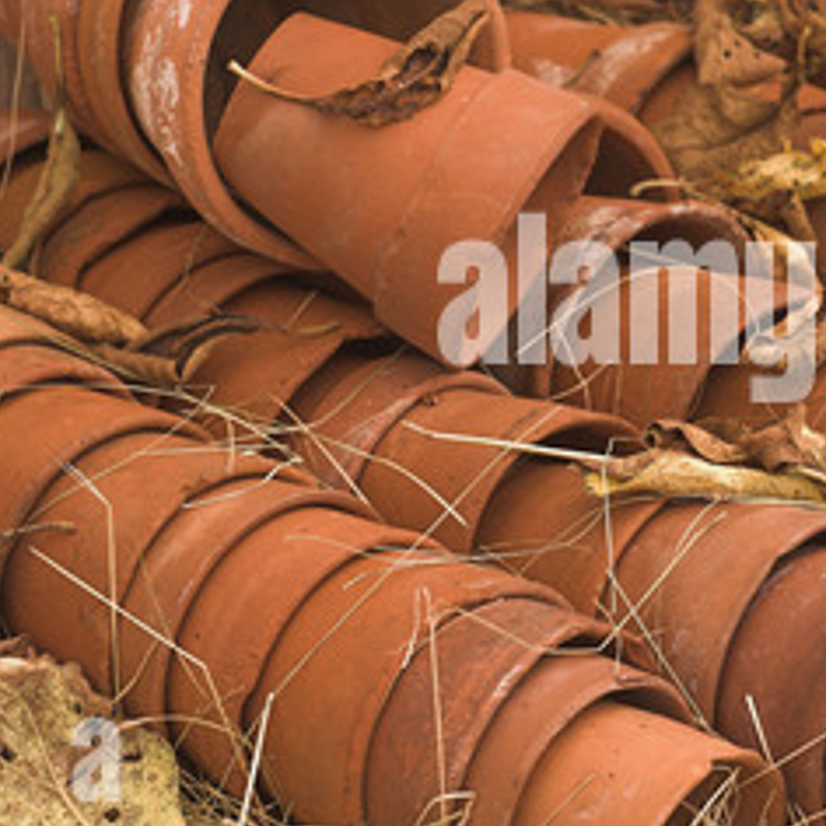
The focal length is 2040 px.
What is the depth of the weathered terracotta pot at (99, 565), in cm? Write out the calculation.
Edge pixels: (191, 437), (41, 648)
Physical span ~ 29.1 cm
Span in pixels = sqrt((191 - 41)**2 + (648 - 437)**2) = 259 px
Distance from the camera = focal length * physical span / span in pixels = 2040 * 29.1 / 259 = 229.2 cm
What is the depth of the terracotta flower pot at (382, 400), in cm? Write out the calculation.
Edge pixels: (320, 475), (477, 374)
Physical span ~ 23.5 cm
Span in pixels = sqrt((477 - 320)**2 + (475 - 374)**2) = 187 px
Distance from the camera = focal length * physical span / span in pixels = 2040 * 23.5 / 187 = 256.4 cm
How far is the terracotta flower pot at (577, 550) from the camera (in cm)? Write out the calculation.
Edge pixels: (478, 540), (622, 606)
Physical span ~ 18.3 cm
Span in pixels = sqrt((622 - 478)**2 + (606 - 540)**2) = 158 px
Distance from the camera = focal length * physical span / span in pixels = 2040 * 18.3 / 158 = 236.3 cm
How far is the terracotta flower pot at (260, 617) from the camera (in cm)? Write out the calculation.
Edge pixels: (360, 509), (193, 762)
Physical span ~ 32.4 cm
Span in pixels = sqrt((360 - 193)**2 + (762 - 509)**2) = 303 px
Distance from the camera = focal length * physical span / span in pixels = 2040 * 32.4 / 303 = 218.1 cm
